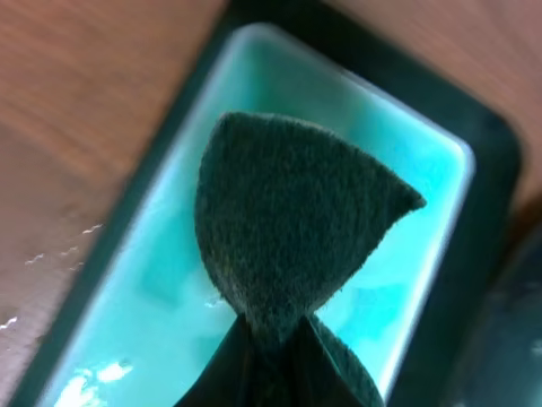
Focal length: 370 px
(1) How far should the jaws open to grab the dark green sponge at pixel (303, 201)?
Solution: roughly 0.047m
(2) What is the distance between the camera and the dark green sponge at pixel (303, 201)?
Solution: 0.085m.
